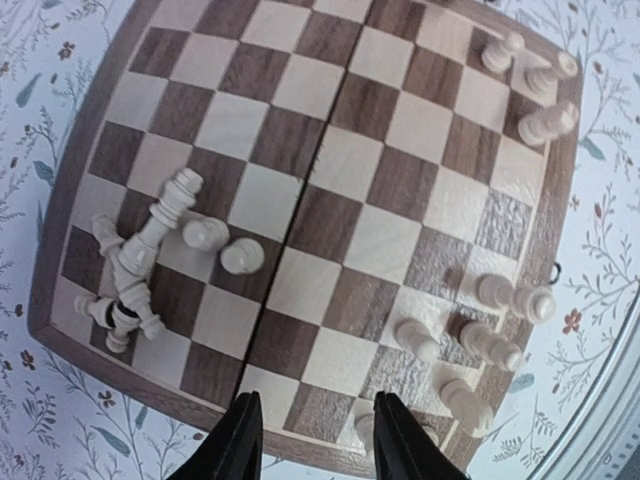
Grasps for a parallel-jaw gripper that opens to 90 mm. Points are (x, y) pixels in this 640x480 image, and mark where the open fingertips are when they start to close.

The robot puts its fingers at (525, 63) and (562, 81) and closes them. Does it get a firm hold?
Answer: Yes

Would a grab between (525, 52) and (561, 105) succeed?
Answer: Yes

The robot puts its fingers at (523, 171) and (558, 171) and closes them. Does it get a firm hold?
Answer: No

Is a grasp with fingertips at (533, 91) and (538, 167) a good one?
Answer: Yes

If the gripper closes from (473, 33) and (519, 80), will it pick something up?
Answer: Yes

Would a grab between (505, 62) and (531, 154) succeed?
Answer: No

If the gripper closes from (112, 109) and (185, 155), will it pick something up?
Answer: No

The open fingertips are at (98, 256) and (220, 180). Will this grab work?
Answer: Yes

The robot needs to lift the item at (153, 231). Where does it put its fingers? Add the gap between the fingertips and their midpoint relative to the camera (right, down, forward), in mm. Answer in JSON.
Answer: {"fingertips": [[81, 239], [178, 277]], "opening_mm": 63, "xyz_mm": [-97, 11, 153]}

